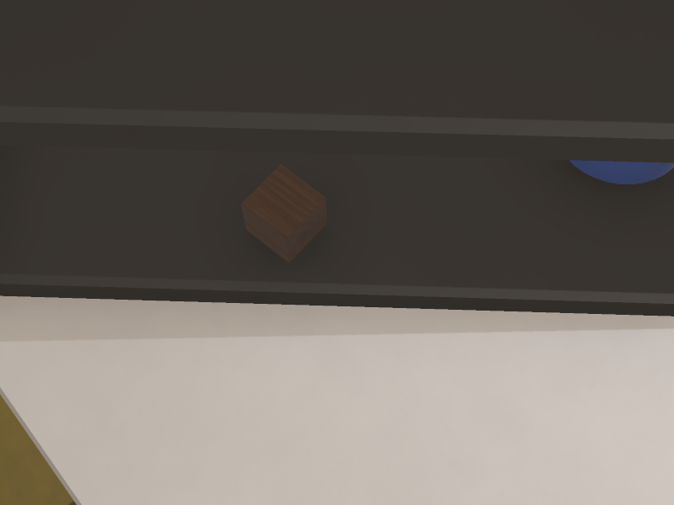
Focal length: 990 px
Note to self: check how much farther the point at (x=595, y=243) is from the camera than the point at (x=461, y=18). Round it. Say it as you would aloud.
twelve centimetres
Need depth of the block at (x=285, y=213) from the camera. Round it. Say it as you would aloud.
forty-seven centimetres
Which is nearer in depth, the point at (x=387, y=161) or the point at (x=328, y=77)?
the point at (x=328, y=77)
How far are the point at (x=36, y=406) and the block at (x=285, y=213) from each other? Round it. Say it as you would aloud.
fifteen centimetres
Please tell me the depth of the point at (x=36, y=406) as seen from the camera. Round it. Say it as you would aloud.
forty-eight centimetres
